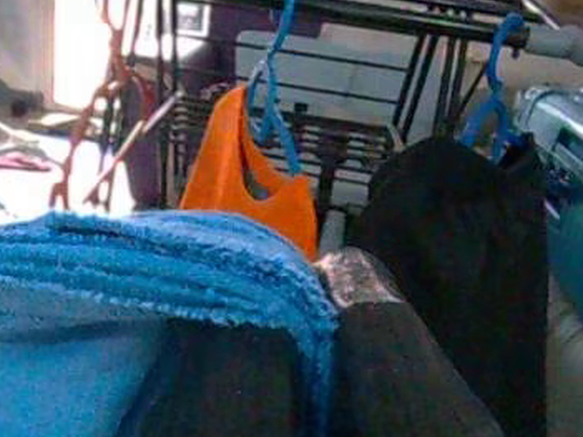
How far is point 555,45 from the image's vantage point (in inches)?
24.25

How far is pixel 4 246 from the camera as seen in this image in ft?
0.27

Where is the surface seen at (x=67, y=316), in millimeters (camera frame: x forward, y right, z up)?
(80, -27, -12)

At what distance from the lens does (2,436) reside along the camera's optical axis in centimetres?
8.8

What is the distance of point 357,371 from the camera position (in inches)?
2.56

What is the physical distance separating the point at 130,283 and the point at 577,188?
1.09 metres

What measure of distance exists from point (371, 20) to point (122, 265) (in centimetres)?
60.3

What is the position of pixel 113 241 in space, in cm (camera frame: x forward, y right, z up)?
(7.5, -2.0, -0.3)

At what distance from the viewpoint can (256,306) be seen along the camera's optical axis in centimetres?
6.9

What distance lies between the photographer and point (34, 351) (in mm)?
87

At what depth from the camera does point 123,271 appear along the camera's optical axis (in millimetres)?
73

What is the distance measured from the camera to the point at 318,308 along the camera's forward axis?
71mm

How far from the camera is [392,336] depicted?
0.07 meters

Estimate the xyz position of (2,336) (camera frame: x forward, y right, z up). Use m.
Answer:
(0.088, -0.039, -0.016)

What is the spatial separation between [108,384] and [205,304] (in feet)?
0.07
